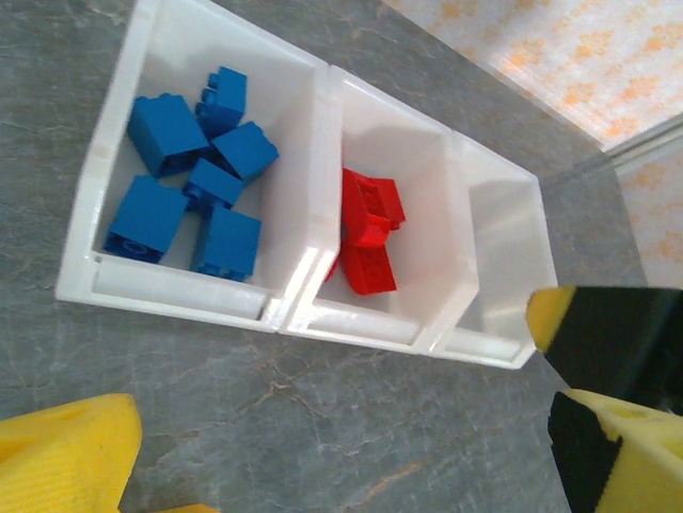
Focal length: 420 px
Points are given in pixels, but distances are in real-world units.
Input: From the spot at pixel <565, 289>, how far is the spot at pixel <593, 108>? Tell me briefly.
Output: Approximately 67.9 cm.
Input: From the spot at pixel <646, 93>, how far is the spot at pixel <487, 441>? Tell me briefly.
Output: Approximately 65.6 cm.
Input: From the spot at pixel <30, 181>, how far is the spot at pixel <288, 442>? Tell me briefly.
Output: Approximately 22.0 cm.
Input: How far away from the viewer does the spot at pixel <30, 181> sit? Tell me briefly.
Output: It's roughly 23.7 cm from the lens.
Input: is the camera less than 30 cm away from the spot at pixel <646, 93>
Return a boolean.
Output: false
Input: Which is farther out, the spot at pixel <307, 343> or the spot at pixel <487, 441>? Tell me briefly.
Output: That would be the spot at pixel <487, 441>.
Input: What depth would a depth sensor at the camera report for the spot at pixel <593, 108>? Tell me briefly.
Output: About 71.6 cm from the camera.
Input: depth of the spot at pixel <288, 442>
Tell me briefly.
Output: Estimated at 27.1 cm.
